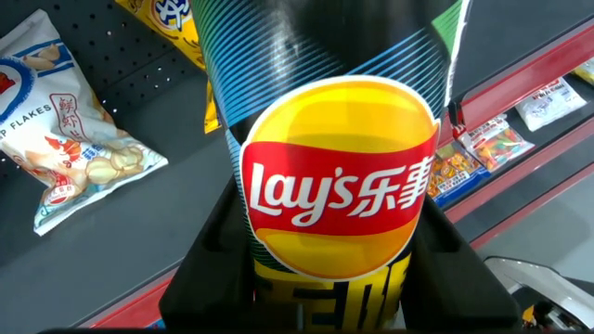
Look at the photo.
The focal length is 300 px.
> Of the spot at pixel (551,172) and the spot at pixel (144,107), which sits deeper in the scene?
the spot at pixel (551,172)
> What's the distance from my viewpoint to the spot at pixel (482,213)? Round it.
~99 cm
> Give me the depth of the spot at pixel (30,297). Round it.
~35 cm
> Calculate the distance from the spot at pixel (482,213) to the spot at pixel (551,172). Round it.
~26 cm
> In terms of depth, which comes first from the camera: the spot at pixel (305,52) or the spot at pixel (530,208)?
the spot at pixel (305,52)
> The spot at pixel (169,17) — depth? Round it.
~35 cm
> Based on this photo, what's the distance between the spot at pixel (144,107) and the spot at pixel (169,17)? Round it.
~17 cm
